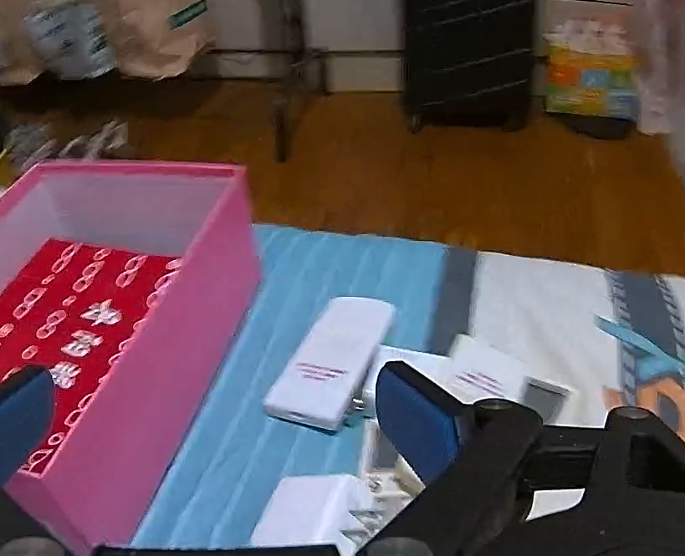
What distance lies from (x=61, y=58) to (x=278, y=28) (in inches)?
27.60

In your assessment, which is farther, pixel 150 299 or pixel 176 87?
pixel 176 87

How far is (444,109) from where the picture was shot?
1.599m

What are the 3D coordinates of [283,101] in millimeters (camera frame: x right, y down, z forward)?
(-137, -427, 1470)

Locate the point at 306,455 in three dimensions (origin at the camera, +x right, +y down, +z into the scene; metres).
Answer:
(-0.021, 0.115, 0.396)

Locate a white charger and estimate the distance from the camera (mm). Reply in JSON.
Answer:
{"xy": [310, 507], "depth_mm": 323}

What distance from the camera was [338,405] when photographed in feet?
1.324

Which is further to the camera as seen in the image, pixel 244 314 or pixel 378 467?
pixel 244 314

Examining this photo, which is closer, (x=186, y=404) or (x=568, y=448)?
(x=568, y=448)

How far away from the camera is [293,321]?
0.495 m

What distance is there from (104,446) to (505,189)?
128.0 cm

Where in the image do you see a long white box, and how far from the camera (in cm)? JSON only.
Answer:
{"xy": [331, 365], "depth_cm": 43.4}

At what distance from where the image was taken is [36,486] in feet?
0.855

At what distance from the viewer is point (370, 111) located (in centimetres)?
172.7

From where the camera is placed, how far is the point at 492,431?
9.0cm

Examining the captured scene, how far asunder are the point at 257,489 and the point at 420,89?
4.509 feet

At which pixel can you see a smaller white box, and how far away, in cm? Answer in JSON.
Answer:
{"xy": [490, 374], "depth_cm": 39.6}

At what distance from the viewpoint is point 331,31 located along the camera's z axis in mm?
1696

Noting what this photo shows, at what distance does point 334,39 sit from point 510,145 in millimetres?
589

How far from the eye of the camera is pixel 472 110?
1.594 metres
